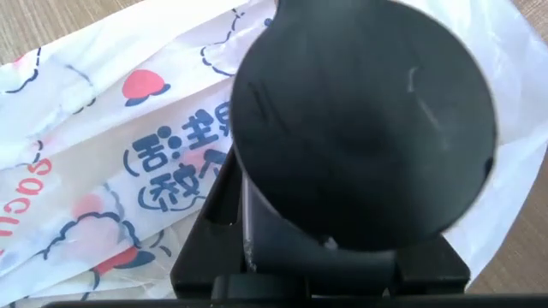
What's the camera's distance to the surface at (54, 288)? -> That's 16.5 centimetres.
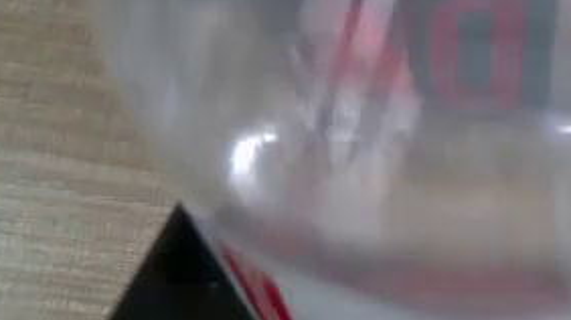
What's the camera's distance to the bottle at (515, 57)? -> That's 21.7 centimetres.
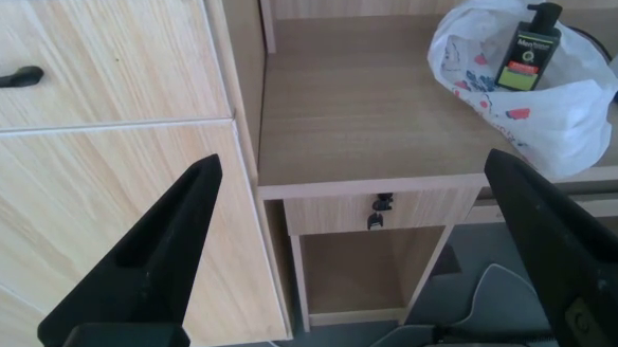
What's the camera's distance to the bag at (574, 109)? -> That's 40.3 centimetres.
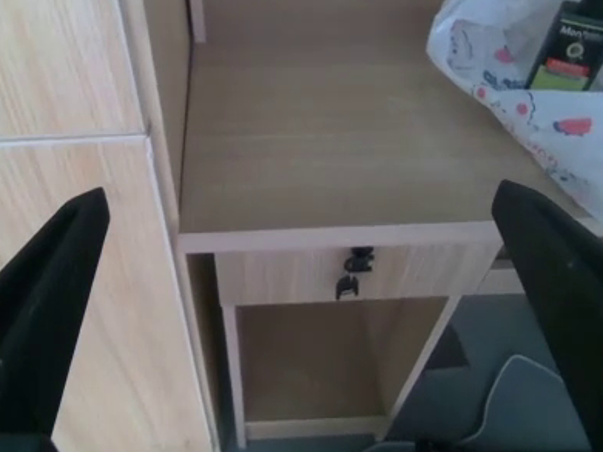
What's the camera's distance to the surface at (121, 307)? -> That's 52.8 centimetres.
